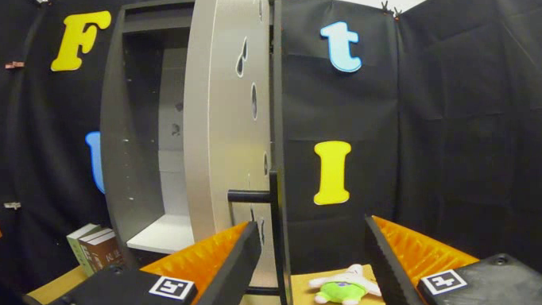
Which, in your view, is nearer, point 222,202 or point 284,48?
point 222,202

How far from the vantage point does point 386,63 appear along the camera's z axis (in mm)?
1103

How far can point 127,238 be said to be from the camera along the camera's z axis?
496 mm

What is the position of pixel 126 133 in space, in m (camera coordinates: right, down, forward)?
(-0.356, -0.036, 0.558)

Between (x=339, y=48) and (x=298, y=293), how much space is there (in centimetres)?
116.2

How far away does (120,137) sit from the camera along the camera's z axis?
530mm

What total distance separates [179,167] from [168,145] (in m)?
0.083

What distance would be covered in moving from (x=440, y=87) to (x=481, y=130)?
0.294 m

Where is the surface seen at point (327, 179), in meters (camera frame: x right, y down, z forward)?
(0.241, 0.135, 1.083)

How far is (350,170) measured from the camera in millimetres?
1098

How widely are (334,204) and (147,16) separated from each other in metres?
1.053

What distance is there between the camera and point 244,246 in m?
0.129

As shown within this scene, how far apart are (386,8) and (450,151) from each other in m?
0.969

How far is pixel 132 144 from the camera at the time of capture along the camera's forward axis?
589 mm

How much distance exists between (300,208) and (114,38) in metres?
0.960

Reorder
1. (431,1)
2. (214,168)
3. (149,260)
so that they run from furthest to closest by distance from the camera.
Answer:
(431,1), (149,260), (214,168)

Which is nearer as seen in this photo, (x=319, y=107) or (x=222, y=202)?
(x=222, y=202)

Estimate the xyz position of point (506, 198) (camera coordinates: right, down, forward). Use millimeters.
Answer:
(747, 227, 563)

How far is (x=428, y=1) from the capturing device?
81.8 cm

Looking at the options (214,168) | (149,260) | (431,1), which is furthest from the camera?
(431,1)

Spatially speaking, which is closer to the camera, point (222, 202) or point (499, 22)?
point (222, 202)

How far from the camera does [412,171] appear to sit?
40.97 inches

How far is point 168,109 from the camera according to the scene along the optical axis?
75.5 centimetres
